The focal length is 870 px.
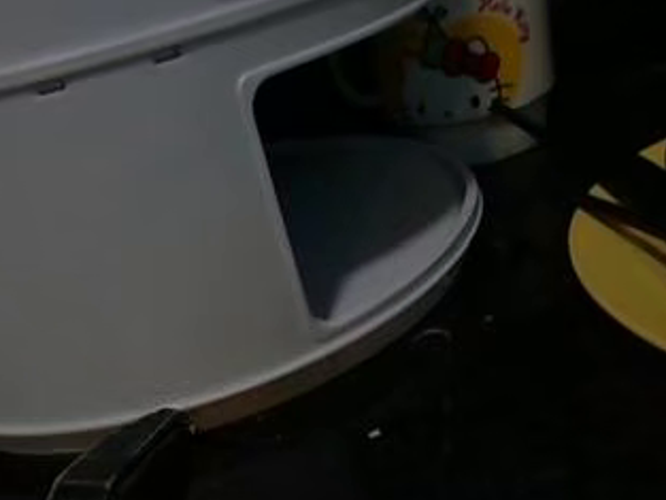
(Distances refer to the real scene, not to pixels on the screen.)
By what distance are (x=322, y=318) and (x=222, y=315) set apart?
0.035 m

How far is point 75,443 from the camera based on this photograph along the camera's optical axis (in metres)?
0.262

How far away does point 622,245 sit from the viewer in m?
0.274

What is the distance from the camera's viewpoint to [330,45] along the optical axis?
242 mm

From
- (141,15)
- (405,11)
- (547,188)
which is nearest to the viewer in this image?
(141,15)

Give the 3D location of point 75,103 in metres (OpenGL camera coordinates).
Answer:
(-0.062, 0.035, -0.221)

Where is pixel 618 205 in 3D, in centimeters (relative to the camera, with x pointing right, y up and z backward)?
(9.5, 1.5, -28.9)

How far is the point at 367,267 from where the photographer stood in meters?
0.300

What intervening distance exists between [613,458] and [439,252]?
0.364ft

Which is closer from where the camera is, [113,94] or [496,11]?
[113,94]

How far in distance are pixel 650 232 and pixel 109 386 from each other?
172 millimetres

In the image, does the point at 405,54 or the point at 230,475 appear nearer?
the point at 230,475

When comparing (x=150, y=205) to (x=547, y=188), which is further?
(x=547, y=188)

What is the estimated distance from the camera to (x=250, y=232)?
0.242 m

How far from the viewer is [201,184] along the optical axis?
234mm

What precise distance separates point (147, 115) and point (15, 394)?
9.6 centimetres

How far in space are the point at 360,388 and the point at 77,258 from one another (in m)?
0.088

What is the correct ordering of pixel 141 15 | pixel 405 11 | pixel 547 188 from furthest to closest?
pixel 547 188
pixel 405 11
pixel 141 15

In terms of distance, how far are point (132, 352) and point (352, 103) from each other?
0.235 meters

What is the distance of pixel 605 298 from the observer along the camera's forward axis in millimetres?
239

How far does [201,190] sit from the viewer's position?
0.768 ft

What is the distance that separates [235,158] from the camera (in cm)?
23.4

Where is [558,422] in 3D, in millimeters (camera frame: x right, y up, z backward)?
(59, -45, -224)
